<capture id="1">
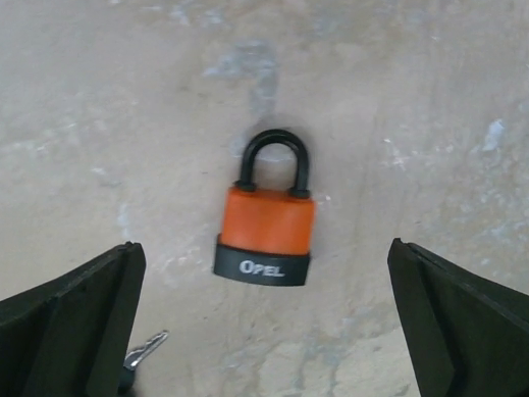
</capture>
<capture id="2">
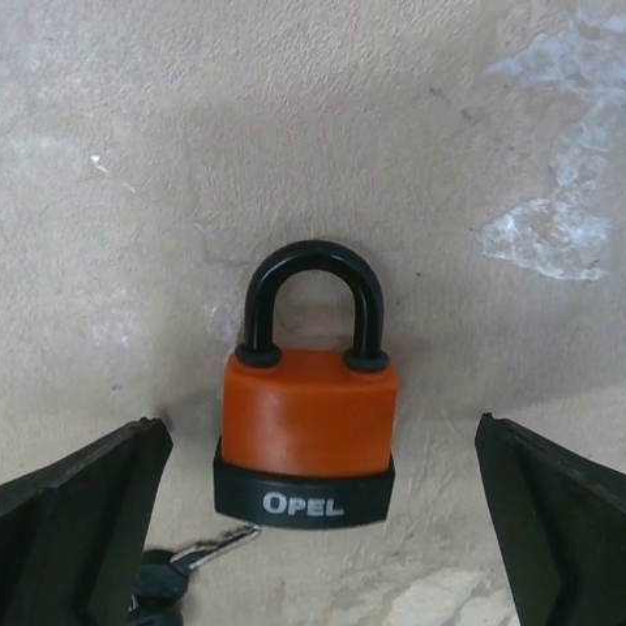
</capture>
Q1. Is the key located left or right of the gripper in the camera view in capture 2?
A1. left

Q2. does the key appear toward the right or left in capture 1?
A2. left

